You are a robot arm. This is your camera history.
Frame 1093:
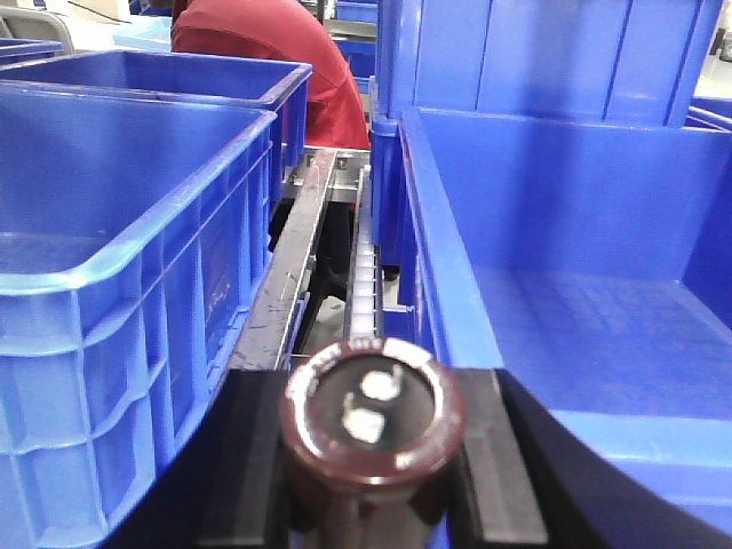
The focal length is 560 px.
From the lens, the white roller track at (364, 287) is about 62.0 cm away.
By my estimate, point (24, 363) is 21.6 cm from the camera.
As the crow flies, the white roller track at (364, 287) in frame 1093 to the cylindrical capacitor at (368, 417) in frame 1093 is 53.4 cm.
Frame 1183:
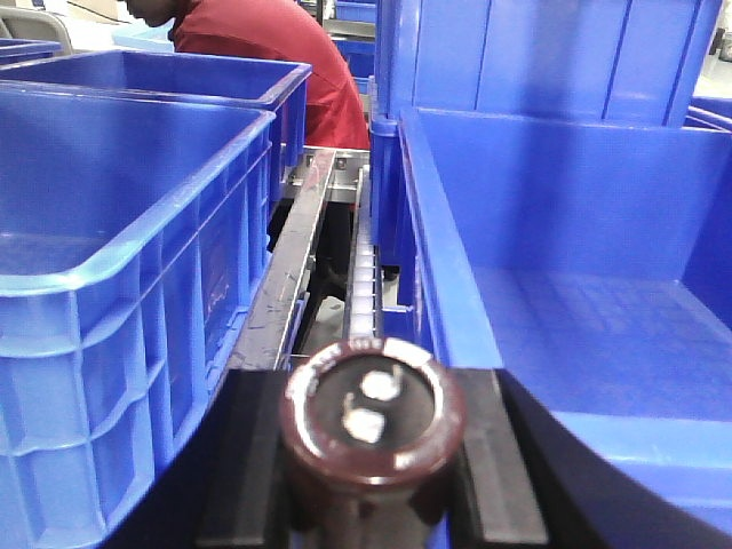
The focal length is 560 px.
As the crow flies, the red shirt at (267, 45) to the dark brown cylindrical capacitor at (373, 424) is 122.0 cm.
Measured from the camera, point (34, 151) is 58.3 cm away.
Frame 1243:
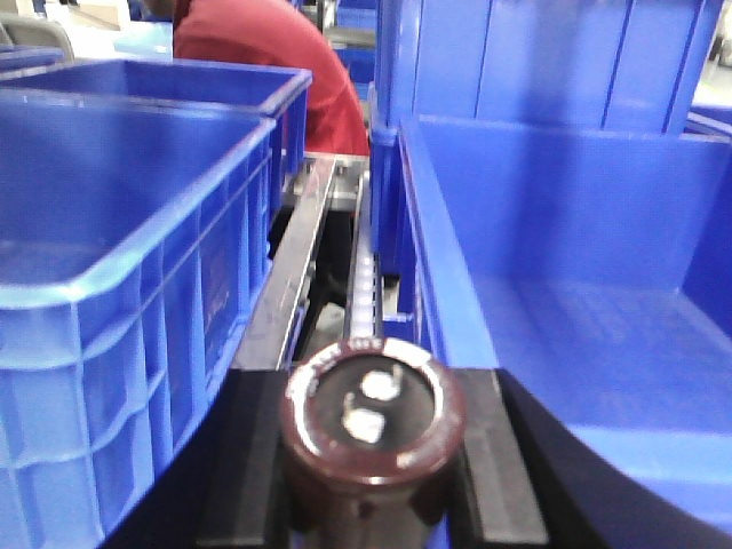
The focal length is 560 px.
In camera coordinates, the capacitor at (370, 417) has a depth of 8.8 cm.
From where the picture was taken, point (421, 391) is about 9.3 cm away.
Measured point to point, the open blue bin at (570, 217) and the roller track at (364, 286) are 22.9 cm apart.
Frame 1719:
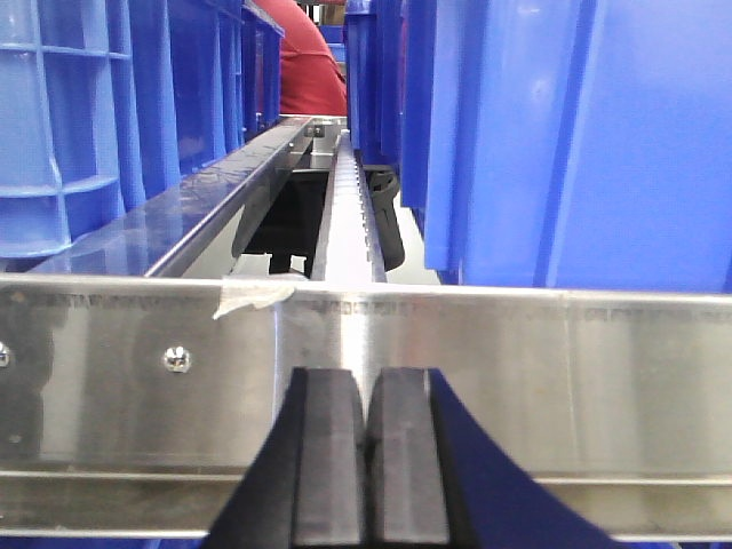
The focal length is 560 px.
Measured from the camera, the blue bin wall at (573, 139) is 20.4 cm away.
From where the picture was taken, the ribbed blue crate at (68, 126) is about 23.6 cm away.
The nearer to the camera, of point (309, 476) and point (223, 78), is point (309, 476).
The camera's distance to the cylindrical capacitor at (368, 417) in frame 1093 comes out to 8.7 cm.
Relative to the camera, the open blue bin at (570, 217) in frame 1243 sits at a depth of 58.4 cm.
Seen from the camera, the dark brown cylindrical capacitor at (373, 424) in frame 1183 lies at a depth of 8.6 cm.
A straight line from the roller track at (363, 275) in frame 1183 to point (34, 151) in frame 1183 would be 35.7 cm long.
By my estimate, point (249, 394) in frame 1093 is 10.0 cm from the camera.
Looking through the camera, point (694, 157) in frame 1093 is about 55.4 cm away.
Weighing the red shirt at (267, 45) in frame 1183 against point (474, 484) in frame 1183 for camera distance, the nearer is point (474, 484) in frame 1183.
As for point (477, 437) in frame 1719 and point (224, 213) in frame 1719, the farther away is point (224, 213) in frame 1719.
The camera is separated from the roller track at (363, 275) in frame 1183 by 64.6 cm.
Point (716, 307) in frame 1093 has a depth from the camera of 55.1 cm.
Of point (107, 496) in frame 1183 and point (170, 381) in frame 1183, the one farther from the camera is point (170, 381) in frame 1183.
